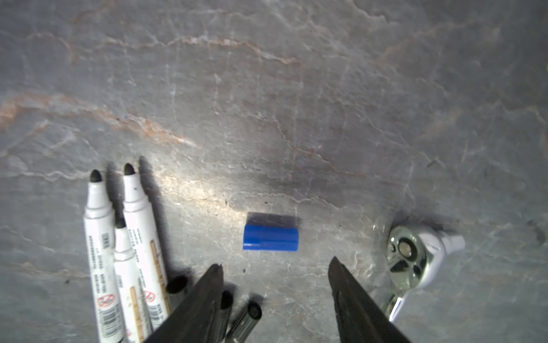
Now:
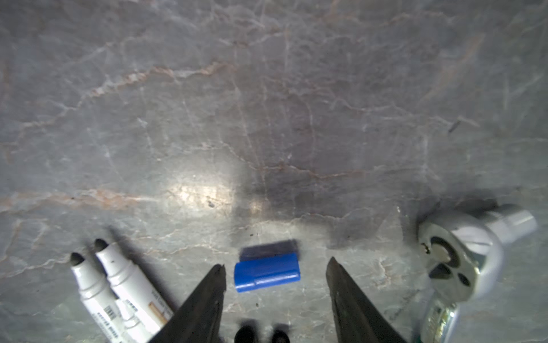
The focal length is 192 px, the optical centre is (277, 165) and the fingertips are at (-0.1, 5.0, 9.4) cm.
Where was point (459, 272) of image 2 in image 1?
[414, 265]
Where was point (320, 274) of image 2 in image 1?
[308, 254]
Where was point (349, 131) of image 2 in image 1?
[367, 142]
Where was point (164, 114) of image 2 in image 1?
[238, 79]
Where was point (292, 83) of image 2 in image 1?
[341, 94]
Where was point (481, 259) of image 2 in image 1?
[431, 257]
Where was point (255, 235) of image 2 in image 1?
[268, 204]
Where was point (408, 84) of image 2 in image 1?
[412, 124]
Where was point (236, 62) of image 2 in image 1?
[308, 64]
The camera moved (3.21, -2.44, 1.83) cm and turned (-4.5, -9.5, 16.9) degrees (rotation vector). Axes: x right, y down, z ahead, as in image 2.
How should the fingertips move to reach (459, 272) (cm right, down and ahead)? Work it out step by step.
Match in image 1: (414, 265)
Lens distortion: small
Without the rotation = (414, 265) rotated by (4.5, 9.5, -16.9) degrees = (489, 207)
Shift in y = 207 − 272 = -65 px
Pixels from centre = 207 − 165 = 42 px
Depth = (focal length × move down − pixels from centre × move ahead) ÷ shift = (192 × (-2.44) − 42 × 1.83) ÷ (-65) = (-468.48 − 76.86) ÷ (-65) = -545.34 ÷ (-65) = 8.4 cm
Right of the camera ≈ 7.9 cm
Down from the camera ≈ 4.4 cm
From the fingertips = (right, down, depth) − fingertips = (7.9, 4.4, 8.4) − (-0.1, 5.0, 9.4) = (8.0, -0.6, -1.0) cm
Between the fingers? no
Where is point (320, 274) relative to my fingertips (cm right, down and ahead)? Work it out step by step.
Match in image 1: (308, 254)
Lens distortion: small
Without the rotation = (308, 254) rotated by (4.5, 9.5, -16.9) degrees = (363, 223)
Shift in y = 223 − 274 = -51 px
Pixels from centre = 223 − 165 = 58 px
Depth = (focal length × move down − pixels from centre × move ahead) ÷ shift = (192 × (-2.44) − 58 × 1.83) ÷ (-51) = (-468.48 − 106.14) ÷ (-51) = -574.62 ÷ (-51) = 11.3 cm
Right of the camera ≈ 2.6 cm
Down from the camera ≈ 6.0 cm
From the fingertips = (right, down, depth) − fingertips = (2.6, 6.0, 11.3) − (-0.1, 5.0, 9.4) = (2.7, 1.0, 1.9) cm
Between the fingers? maybe
